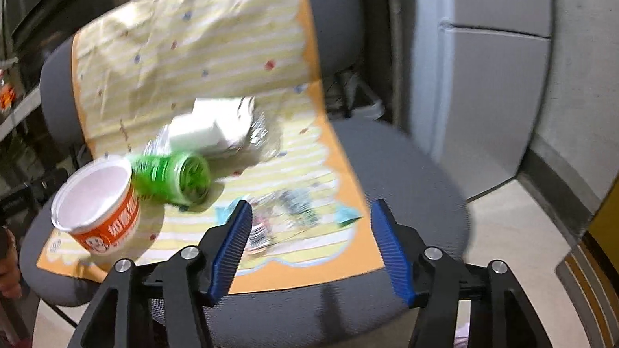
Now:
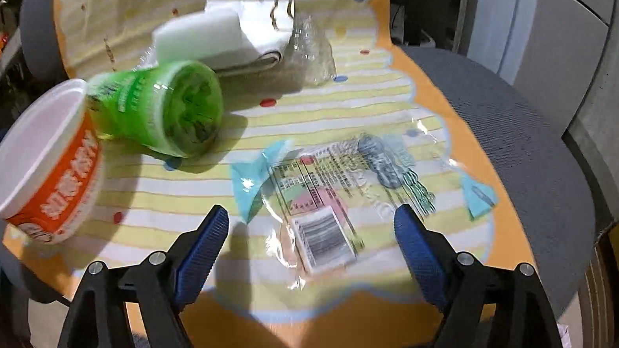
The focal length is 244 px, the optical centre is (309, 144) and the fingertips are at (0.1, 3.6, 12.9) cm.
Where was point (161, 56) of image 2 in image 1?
[171, 147]
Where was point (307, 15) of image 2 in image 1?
[261, 110]
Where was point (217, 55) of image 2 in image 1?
[205, 147]
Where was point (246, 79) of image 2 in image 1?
[224, 158]
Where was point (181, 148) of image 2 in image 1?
[188, 200]
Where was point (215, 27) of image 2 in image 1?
[202, 129]
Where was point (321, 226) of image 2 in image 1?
[257, 231]
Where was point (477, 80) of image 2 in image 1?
[378, 140]
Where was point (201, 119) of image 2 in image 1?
[199, 184]
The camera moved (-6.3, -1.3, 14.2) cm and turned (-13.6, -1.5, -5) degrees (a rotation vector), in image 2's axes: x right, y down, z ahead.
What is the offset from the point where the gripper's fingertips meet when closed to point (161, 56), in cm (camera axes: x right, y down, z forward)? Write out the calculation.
Match in image 1: (171, 147)
Lens distortion: too large to triangulate
Depth by eye ≈ 15.4 cm
Right of the camera ≈ -11.5 cm
Down from the camera ≈ -6.8 cm
From the fingertips = (right, down, depth) - fingertips = (-11.5, -6.8, 15.4) - (0.1, 3.6, 12.9) = (-11.6, -10.4, 2.5) cm
Between the fingers? no
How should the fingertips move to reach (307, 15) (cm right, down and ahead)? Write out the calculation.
Match in image 1: (261, 110)
Lens distortion: large, but it has little effect on this depth
Corrected for the turn = (261, 110) rotated by (13.6, 1.5, 5) degrees = (271, 44)
Disparity in x = 271 - 307 = -36 px
Pixels from centre = 271 - 309 = -38 px
Depth = (focal length · move right - pixels from centre · move ahead) / disparity = (244 · (-6.3) - (-38) · 14.2) / (-36) = (-1537.2 - (-539.6)) / (-36) = -997.6 / (-36) = 27.7 cm
Right of the camera ≈ -0.3 cm
Down from the camera ≈ -16.2 cm
From the fingertips = (right, down, depth) - fingertips = (-0.3, -16.2, 27.7) - (0.1, 3.6, 12.9) = (-0.4, -19.8, 14.8) cm
Between the fingers? no
